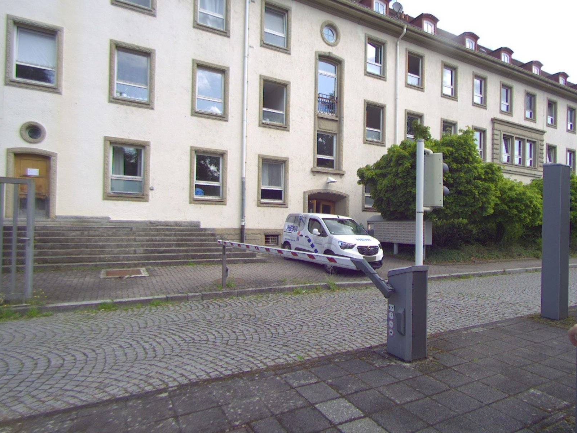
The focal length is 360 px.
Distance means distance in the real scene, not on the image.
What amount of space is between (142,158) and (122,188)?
1.32 metres

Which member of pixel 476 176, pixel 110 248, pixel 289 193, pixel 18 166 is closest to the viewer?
pixel 110 248

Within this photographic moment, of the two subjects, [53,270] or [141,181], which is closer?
[53,270]

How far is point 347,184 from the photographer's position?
60.2ft

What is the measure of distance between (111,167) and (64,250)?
4.72 m

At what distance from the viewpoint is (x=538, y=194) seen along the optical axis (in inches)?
199

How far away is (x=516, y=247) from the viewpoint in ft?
56.1

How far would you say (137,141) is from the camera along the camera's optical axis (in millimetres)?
14109

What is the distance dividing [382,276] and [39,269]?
930 cm

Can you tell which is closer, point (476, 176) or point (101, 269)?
point (101, 269)

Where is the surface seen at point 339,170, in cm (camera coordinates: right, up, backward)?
(261, 228, -1801)

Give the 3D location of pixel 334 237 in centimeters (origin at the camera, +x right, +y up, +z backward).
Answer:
(141, -62, -1074)

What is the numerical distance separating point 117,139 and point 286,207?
24.2 feet

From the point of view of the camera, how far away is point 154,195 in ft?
47.0

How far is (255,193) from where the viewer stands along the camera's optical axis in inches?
635

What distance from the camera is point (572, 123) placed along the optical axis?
212 cm

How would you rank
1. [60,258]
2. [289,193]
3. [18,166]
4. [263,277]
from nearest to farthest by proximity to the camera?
[263,277], [60,258], [18,166], [289,193]

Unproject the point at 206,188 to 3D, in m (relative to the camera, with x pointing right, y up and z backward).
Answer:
(-4.27, 1.41, -18.88)

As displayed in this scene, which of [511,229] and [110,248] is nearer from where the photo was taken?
[110,248]

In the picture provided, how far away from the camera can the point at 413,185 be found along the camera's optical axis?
3.73 metres

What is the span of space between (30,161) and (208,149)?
6.06m

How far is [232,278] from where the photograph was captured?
9.17 m

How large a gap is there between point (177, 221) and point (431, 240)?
11562 mm
